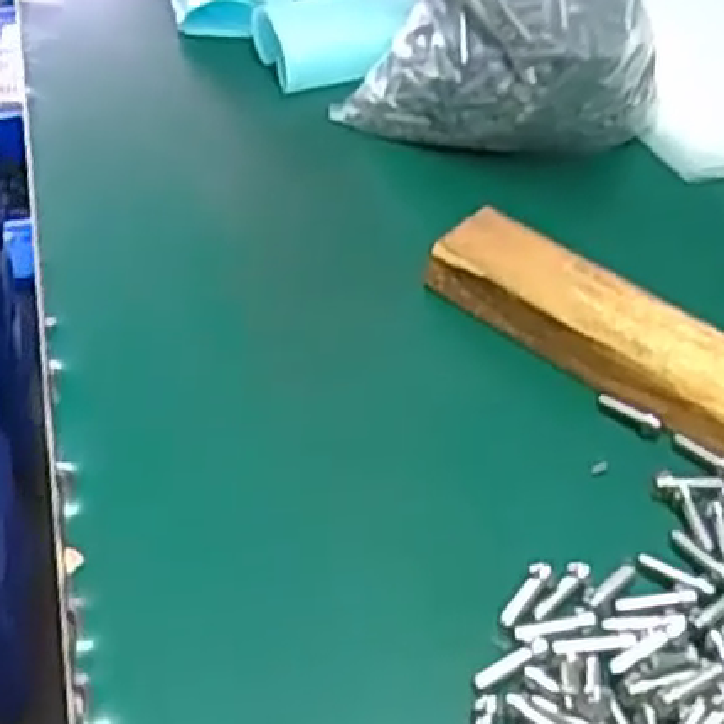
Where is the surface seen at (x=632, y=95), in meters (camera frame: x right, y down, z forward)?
(0.131, -0.129, 0.581)

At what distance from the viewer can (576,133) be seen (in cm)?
58.6

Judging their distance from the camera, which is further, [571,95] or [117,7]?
[117,7]

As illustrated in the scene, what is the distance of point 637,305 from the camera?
1.597ft

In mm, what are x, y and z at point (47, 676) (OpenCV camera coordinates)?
(-281, 279, 1103)

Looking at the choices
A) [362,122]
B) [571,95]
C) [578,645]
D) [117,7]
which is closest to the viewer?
[578,645]

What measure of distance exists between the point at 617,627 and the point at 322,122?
329 mm

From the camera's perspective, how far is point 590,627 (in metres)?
0.40

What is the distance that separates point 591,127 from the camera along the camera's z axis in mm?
582

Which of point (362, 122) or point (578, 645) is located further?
point (362, 122)

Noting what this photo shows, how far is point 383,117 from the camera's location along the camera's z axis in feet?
2.00

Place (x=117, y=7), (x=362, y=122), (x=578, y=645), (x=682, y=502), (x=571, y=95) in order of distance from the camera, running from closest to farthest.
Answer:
1. (x=578, y=645)
2. (x=682, y=502)
3. (x=571, y=95)
4. (x=362, y=122)
5. (x=117, y=7)

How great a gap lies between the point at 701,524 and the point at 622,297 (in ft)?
0.34

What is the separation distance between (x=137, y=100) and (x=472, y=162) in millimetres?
188

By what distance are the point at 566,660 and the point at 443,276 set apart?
18.5 cm

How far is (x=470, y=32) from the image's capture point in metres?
0.56

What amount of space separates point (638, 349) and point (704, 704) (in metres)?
0.15

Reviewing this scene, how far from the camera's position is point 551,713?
0.37 m

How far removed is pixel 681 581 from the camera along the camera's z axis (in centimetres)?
41.0

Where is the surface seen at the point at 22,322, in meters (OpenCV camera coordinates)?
(-0.390, -0.046, 1.383)

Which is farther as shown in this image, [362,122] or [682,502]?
[362,122]

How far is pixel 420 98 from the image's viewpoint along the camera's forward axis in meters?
0.59

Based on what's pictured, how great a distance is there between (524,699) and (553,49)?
291mm
